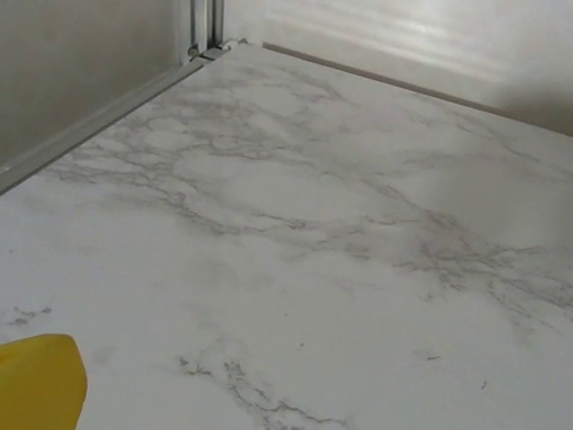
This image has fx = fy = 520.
Query: Find the depth of the spot at [232, 340]. Report lengths in centimetres. Leave out the unit.
Result: 23.0
Query: Find the distance between the spot at [460, 266] and the camera. Report lengths in centimetres. Leave out the unit.
Result: 27.9
Query: In this picture, how far from the camera is the spot at [72, 296], in centimetres? Leave out the unit.
Result: 24.2
Query: How far away does the spot at [311, 136] sit from the point where this was shot, in centimetres? Leave out the unit.
Result: 37.2
Query: Of the spot at [252, 408] and the spot at [74, 75], which sits deeper in the scene?
Result: spot at [74, 75]
Query: Tell me how far into the scene the spot at [438, 34] sits, measured from the camera. Report lengths in centimetres. Leave out the unit.
Result: 45.1
Query: Calculate the distance from the spot at [460, 266] to the spot at [232, 340]. Report lengths in centimetres. Leave out the unit.
Result: 13.3
